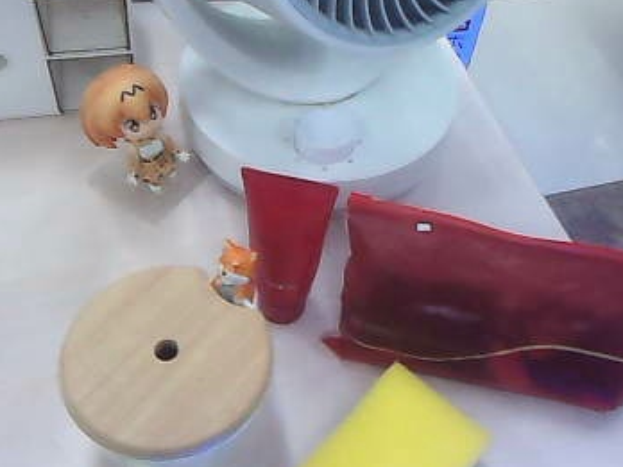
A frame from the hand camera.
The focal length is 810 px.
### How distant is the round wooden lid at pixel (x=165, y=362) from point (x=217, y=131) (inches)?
8 inches.

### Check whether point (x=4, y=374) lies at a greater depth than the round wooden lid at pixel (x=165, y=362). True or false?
True.

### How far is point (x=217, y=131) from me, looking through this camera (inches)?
22 inches.

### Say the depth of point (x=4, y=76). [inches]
23 inches.

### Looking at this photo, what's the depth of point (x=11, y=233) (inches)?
22 inches.

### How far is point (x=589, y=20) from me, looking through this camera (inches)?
78 inches.

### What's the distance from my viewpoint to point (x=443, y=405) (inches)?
18 inches.

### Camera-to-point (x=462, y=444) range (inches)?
18 inches.

